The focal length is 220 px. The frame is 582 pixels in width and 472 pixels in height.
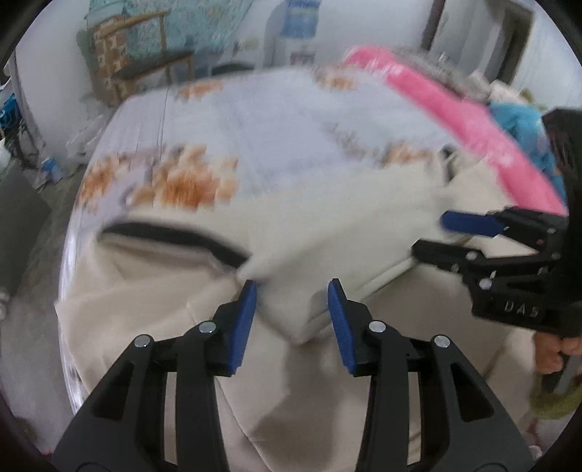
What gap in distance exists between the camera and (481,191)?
0.201 m

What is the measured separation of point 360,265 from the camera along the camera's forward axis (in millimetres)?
131

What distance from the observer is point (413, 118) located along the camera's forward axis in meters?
0.316

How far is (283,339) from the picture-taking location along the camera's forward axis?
0.398 ft

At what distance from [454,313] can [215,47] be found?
6.093 feet

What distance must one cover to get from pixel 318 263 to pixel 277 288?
1.09 inches

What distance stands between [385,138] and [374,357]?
0.286 m

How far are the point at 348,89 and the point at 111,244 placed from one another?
1.452ft

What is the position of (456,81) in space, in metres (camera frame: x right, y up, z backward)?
(0.473, 0.433, -0.398)

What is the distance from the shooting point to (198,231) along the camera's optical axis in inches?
4.85

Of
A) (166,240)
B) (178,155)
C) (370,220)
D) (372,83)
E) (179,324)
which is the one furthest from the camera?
(372,83)

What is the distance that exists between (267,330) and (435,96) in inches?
21.68

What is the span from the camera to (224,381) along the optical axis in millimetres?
100

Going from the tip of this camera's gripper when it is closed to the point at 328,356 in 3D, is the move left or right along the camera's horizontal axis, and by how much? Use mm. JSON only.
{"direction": "right", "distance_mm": 22}

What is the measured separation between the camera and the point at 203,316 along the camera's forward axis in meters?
0.112

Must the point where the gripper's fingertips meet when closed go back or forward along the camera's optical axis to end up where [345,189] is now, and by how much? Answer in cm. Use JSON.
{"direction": "forward", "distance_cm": 4.7}

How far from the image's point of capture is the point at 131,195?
0.180 metres

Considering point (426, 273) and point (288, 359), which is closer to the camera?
point (288, 359)

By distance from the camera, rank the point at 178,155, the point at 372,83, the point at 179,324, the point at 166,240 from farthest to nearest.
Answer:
the point at 372,83, the point at 178,155, the point at 166,240, the point at 179,324

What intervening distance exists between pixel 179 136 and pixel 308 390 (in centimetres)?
29.2

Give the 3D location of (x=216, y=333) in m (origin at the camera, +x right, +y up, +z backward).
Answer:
(-0.028, -0.038, -0.073)

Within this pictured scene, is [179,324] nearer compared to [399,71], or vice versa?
[179,324]

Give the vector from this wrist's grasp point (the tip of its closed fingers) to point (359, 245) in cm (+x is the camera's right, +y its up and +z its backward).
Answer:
(4.3, 2.6, -0.7)

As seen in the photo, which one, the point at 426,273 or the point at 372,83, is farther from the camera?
the point at 372,83

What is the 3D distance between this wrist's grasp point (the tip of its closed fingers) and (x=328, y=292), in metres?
0.026

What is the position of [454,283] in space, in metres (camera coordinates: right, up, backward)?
(0.140, -0.045, -0.152)

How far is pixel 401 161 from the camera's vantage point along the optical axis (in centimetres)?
24.5
